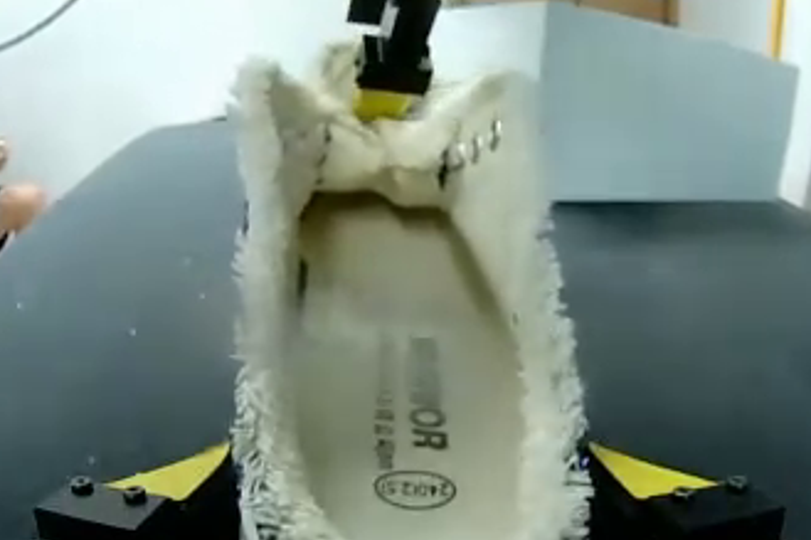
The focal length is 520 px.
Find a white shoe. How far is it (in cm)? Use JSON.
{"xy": [407, 388], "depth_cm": 13.3}
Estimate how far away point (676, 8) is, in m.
1.400
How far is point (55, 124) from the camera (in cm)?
131.7
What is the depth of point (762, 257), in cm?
29.5
